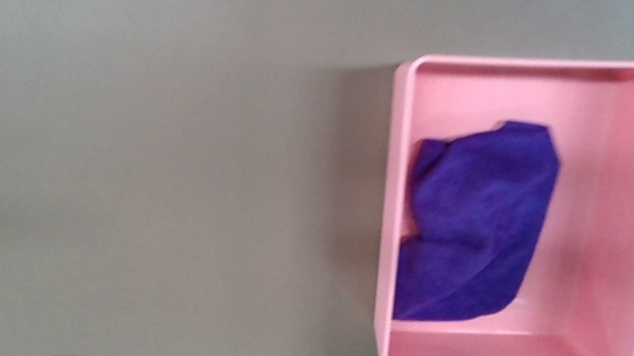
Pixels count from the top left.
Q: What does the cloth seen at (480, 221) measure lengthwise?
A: 210 mm.
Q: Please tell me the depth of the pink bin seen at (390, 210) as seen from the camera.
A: 503 mm.
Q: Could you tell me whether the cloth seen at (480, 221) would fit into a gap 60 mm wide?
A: Nope.
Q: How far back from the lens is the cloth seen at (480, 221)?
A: 526 mm.
